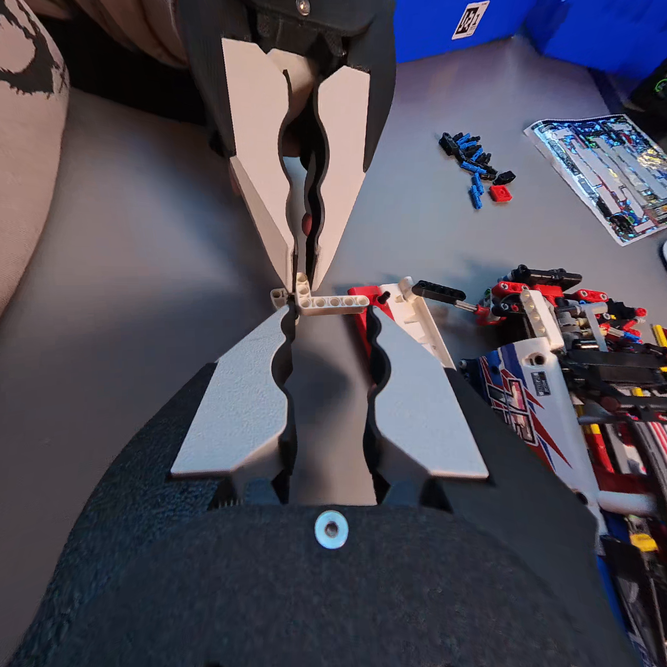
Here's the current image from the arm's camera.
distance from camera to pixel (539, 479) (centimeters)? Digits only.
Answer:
6.1
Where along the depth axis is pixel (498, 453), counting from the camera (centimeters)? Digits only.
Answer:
6.6
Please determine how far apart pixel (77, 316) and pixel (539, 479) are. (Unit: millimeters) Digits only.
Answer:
213
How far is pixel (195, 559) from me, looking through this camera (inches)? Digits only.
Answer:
1.8
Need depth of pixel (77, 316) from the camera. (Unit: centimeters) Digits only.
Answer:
15.5
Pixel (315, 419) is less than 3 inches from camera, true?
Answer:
no
